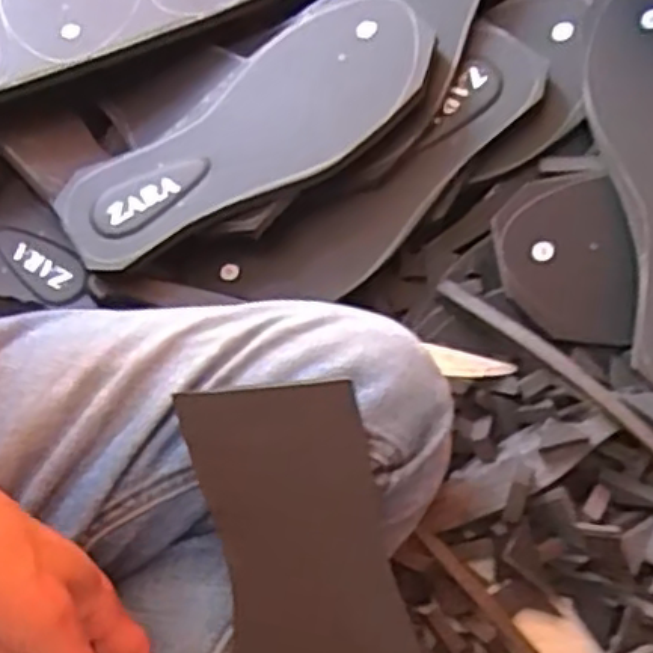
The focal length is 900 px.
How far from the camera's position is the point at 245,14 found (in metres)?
0.597

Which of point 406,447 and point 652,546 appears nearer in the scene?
point 406,447

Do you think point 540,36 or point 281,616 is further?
point 540,36

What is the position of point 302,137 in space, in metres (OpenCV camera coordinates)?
(-0.016, -0.112, 0.538)

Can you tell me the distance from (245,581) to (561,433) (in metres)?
0.206

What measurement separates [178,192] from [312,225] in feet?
0.282

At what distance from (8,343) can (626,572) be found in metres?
0.350

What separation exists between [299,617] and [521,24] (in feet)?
1.258

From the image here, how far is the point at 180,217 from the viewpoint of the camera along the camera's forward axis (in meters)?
0.542

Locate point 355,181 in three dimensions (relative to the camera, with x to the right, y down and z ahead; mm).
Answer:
(15, -89, 557)

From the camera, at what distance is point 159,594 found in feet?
1.369

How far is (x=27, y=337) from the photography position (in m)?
0.448

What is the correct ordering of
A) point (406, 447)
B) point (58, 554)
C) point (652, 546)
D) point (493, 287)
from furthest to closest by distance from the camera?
point (493, 287)
point (652, 546)
point (406, 447)
point (58, 554)

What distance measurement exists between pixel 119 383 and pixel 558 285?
0.876 feet

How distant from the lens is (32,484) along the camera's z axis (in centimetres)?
40.4

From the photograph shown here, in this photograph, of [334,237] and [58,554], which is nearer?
[58,554]

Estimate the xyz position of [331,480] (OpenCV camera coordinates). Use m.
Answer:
(0.001, 0.069, 0.407)

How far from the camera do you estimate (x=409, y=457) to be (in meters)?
0.425

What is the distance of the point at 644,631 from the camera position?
19.57 inches

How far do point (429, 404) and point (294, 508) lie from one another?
8.1 cm

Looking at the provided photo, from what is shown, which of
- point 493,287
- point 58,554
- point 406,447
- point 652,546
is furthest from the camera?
point 493,287

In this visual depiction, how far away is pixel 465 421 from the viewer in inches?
21.35

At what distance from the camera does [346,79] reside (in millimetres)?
558
